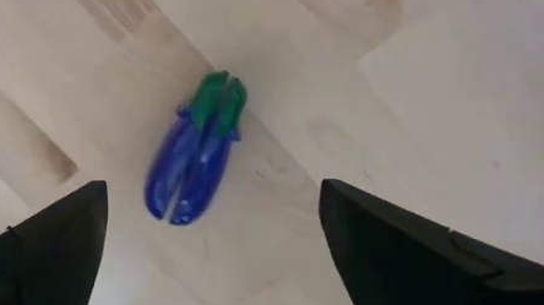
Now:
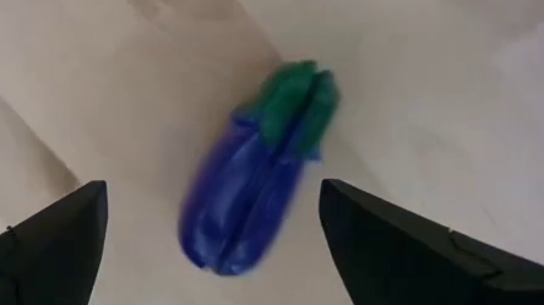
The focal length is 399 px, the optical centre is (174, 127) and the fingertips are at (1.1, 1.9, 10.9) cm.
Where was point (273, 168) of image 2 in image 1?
[203, 147]
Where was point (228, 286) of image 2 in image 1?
[181, 232]
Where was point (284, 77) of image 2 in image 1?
[207, 83]
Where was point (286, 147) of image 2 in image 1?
[210, 131]
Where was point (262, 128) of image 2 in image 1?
[194, 119]
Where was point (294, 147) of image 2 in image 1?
[216, 131]
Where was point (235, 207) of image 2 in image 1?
[181, 176]
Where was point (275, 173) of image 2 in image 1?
[206, 150]
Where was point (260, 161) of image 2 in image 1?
[195, 142]
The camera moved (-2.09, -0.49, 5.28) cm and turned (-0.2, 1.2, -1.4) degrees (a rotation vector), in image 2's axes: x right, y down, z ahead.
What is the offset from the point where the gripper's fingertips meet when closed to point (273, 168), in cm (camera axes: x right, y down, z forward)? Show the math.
Same point in image 1: (203, 147)
Lens distortion: small
With the camera's turn undone = (203, 147) rotated by (0.2, -1.2, 1.4) degrees = (194, 146)
Shift in x = 194 - 273 = -79 px
Pixels from centre = 194 - 174 = 20 px
Depth = (focal length × move right - pixels from centre × move ahead) / shift = (399 × (-2.09) - 20 × 5.28) / (-79) = (-833.91 - 105.6) / (-79) = -939.51 / (-79) = 11.9 cm
Right of the camera = (x - centre x) × depth / focal length = (273 - 174) × 11.9 / 399 = 3.0 cm
Down from the camera = (y - centre y) × depth / focal length = (168 - 127) × 11.9 / 399 = 1.2 cm
From the fingertips = (right, down, depth) - fingertips = (3.0, 1.2, 11.9) - (1.1, 1.9, 10.9) = (1.9, -0.7, 1.0) cm
Between the fingers? maybe
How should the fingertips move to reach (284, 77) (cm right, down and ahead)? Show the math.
Same point in image 1: (207, 83)
Lens distortion: small
With the camera's turn undone = (207, 83) rotated by (0.2, -1.2, 1.4) degrees = (200, 82)
Shift in x = 200 - 284 = -84 px
Pixels from centre = 200 - 174 = 26 px
Depth = (focal length × move right - pixels from centre × move ahead) / shift = (399 × (-2.09) - 26 × 5.28) / (-84) = (-833.91 - 137.28) / (-84) = -971.19 / (-84) = 11.6 cm
Right of the camera = (x - centre x) × depth / focal length = (284 - 174) × 11.6 / 399 = 3.2 cm
Down from the camera = (y - centre y) × depth / focal length = (77 - 127) × 11.6 / 399 = -1.5 cm
From the fingertips = (right, down, depth) - fingertips = (3.2, -1.5, 11.6) - (1.1, 1.9, 10.9) = (2.1, -3.4, 0.7) cm
Between the fingers? no
